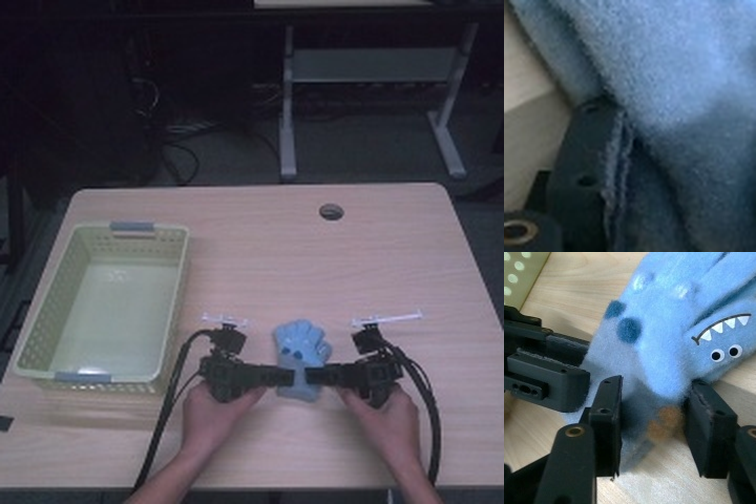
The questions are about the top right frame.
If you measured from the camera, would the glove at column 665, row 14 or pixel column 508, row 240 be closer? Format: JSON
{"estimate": "pixel column 508, row 240"}
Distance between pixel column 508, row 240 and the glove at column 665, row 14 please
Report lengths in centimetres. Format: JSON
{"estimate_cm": 6}
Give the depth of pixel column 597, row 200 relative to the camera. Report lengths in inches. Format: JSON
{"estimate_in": 3}
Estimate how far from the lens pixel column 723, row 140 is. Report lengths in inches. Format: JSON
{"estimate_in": 4}
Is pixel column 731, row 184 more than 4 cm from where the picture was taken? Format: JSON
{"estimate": true}
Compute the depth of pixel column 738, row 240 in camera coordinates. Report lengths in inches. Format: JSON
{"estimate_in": 4}
